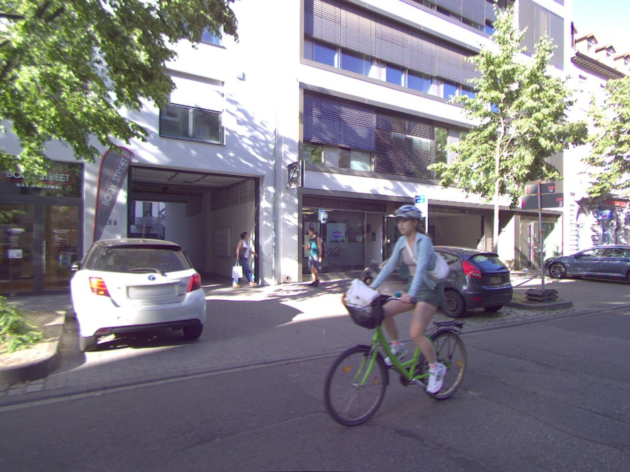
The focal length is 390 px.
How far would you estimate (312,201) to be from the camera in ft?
46.0

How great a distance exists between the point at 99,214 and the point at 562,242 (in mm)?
23430

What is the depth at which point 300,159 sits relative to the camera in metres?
12.3

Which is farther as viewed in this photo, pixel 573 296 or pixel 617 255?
pixel 617 255

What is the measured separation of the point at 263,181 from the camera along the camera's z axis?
12920 mm

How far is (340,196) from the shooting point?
14713 mm

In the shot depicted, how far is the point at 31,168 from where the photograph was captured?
6280 millimetres

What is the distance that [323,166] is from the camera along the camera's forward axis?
13954 mm

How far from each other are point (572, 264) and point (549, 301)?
8.30 meters

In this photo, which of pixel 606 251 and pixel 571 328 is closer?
pixel 571 328

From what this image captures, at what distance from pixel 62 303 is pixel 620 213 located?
3220 cm

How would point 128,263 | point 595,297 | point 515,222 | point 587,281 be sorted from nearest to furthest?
point 128,263 → point 595,297 → point 587,281 → point 515,222

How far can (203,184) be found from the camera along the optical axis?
1673 cm

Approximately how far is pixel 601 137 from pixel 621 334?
1347 cm

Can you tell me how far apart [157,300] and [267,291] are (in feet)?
18.4

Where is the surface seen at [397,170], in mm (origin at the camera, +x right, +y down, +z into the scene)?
(3459, -2655, 16262)

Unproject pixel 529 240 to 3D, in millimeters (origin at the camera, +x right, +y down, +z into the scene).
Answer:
(11515, 249, 20894)

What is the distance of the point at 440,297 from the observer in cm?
366

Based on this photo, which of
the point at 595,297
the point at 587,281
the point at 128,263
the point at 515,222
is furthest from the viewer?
the point at 515,222

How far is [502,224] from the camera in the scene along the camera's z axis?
20512 mm

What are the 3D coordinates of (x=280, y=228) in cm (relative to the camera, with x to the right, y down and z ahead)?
(-119, -23, 1314)

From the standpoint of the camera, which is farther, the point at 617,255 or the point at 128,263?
the point at 617,255

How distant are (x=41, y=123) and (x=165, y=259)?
3.75 meters
